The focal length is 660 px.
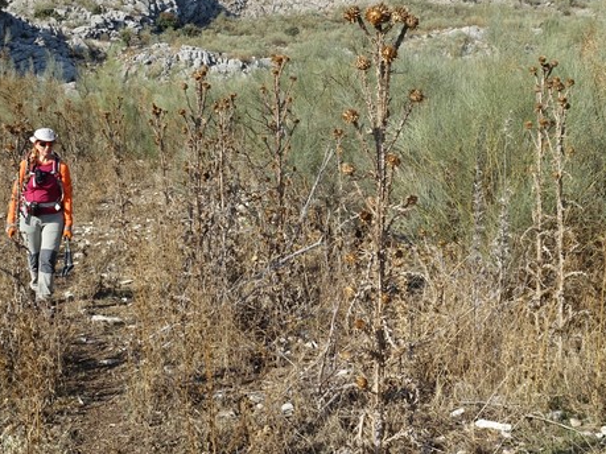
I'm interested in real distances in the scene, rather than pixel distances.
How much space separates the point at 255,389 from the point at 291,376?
41cm

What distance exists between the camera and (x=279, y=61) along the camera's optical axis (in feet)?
13.2

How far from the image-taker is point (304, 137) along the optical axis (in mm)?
7225

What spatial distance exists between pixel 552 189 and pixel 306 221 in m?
1.72

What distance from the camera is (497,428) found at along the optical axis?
305 centimetres

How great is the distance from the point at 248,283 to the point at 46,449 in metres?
1.74

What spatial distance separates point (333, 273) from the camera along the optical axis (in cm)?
449

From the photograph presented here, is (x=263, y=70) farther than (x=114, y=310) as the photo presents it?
Yes

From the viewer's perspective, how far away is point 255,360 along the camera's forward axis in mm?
3975

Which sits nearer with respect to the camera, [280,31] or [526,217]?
[526,217]

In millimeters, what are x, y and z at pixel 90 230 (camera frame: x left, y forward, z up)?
(2324, 7067, -37)

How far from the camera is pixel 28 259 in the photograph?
15.1 ft

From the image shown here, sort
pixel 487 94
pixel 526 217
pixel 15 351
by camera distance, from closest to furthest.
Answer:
pixel 15 351 < pixel 526 217 < pixel 487 94

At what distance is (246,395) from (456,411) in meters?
1.07

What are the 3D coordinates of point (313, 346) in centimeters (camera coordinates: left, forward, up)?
(-5, 361, -66)

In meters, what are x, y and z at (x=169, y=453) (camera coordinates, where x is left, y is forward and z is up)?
(0.62, 3.02, -1.06)

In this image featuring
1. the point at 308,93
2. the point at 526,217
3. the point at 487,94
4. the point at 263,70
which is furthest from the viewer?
the point at 263,70

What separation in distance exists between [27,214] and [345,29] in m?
15.4

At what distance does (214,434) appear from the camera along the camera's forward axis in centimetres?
289

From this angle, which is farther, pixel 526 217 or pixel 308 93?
pixel 308 93

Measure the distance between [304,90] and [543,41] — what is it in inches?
113

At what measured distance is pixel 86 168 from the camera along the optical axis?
9.31 metres

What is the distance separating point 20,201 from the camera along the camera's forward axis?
16.1 feet
